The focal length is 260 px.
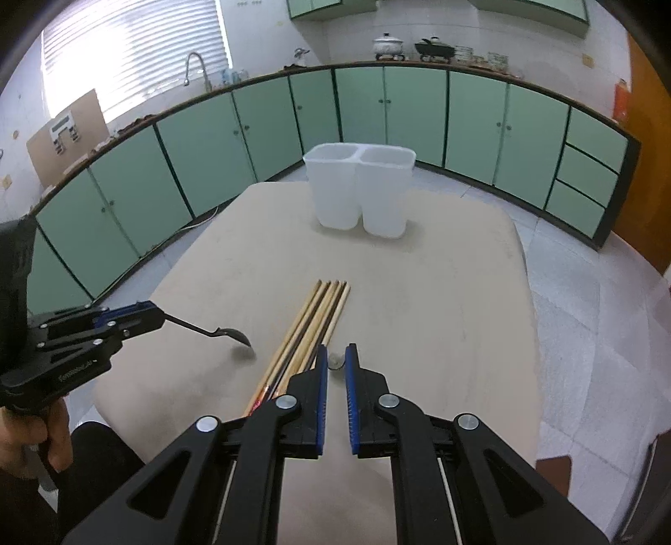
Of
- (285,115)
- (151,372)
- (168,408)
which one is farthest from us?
(285,115)

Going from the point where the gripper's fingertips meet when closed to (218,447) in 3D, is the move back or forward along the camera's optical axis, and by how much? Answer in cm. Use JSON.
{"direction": "back", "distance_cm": 7.3}

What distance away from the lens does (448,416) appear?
0.207m

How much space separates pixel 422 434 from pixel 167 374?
0.325 metres

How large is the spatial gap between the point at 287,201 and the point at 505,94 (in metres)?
1.373

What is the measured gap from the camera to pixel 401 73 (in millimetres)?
1198

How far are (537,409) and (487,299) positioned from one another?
155 mm

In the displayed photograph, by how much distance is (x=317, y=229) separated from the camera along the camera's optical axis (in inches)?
16.46

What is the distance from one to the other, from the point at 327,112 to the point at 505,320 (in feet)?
6.689

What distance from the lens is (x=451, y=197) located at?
0.449 meters

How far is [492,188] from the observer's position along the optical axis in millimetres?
1328

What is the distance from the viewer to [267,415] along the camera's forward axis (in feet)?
0.224

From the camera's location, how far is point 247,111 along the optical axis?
49.44 inches

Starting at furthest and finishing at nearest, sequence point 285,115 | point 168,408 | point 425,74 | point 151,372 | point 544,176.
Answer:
point 285,115, point 425,74, point 544,176, point 151,372, point 168,408

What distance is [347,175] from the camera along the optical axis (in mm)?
324

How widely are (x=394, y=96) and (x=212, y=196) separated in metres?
1.375

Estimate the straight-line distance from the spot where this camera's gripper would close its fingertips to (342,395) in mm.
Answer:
131

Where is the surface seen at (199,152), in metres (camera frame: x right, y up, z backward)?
(-0.796, 0.776, -1.208)

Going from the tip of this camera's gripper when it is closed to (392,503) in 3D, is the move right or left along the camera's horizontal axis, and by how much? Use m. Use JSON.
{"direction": "right", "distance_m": 0.049}

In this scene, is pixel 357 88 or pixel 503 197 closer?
pixel 503 197

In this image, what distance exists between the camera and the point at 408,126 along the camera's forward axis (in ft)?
4.826

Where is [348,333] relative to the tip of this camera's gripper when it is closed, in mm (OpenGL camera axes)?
(13, -17, -156)

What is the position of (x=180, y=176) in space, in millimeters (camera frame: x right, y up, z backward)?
(-906, 637, -1205)

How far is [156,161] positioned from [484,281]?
5.136 ft

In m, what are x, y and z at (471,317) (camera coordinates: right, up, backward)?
(0.162, -0.038, -0.276)

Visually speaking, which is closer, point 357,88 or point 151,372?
point 151,372

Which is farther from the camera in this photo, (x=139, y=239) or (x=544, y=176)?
(x=139, y=239)
